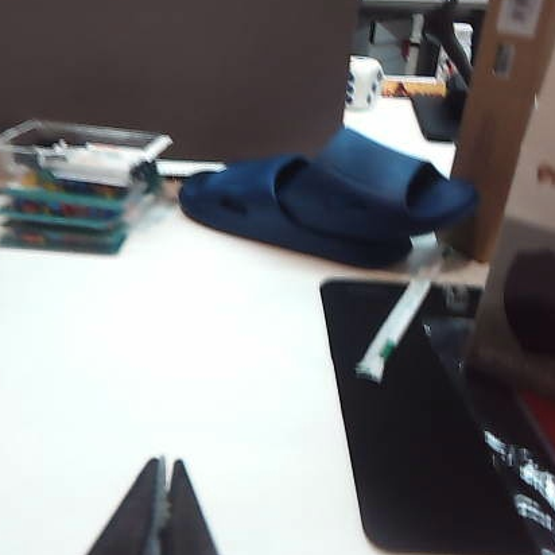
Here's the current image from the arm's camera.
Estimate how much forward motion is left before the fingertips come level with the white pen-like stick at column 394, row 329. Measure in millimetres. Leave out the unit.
329
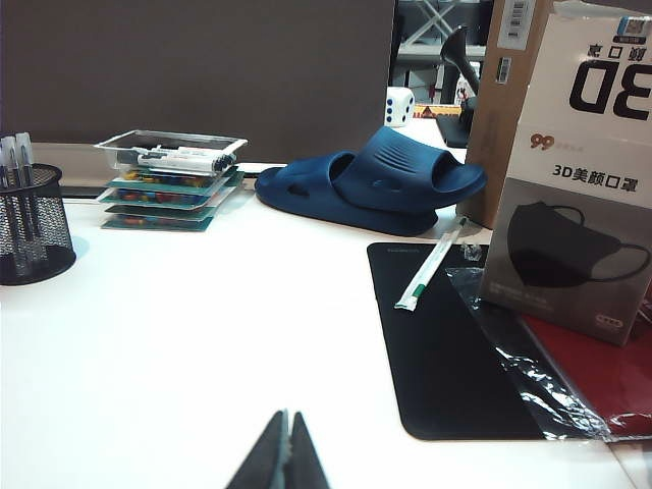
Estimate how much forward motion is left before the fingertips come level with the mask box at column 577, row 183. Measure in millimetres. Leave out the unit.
273
